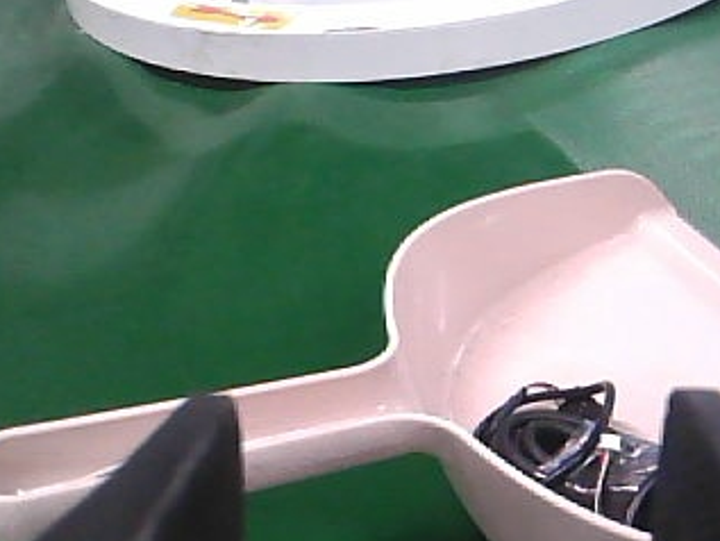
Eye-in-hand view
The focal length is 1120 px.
The dustpan near (714,305) has a depth from the camera of 437 mm.
The depth of the spot at (455,171) is 558 mm.
Comparing the spot at (434,412) and the spot at (691,39), the more distant object is the spot at (691,39).
From where the picture was taken, the spot at (110,312) is about 512 mm away.
The range offset of the spot at (673,53) beyond the spot at (357,473) is 216 mm.
The distance from the camera to the spot at (37,494) comes out to 291 mm.
